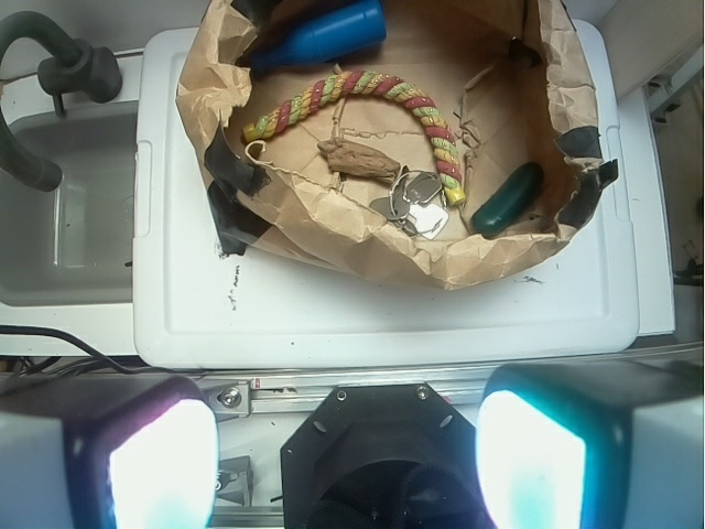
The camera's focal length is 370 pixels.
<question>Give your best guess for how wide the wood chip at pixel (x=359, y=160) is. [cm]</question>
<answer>2.5 cm</answer>
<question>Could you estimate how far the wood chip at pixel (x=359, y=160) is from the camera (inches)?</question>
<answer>11.1 in</answer>
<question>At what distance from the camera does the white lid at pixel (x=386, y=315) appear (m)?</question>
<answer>0.289 m</answer>
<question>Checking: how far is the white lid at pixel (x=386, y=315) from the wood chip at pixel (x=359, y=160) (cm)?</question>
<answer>12.4 cm</answer>
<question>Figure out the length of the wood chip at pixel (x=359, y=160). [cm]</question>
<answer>6.6 cm</answer>
